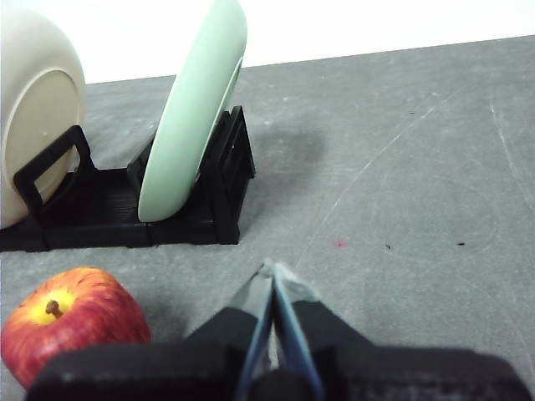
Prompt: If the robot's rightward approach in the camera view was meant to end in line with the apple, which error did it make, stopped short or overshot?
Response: overshot

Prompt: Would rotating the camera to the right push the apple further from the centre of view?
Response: yes

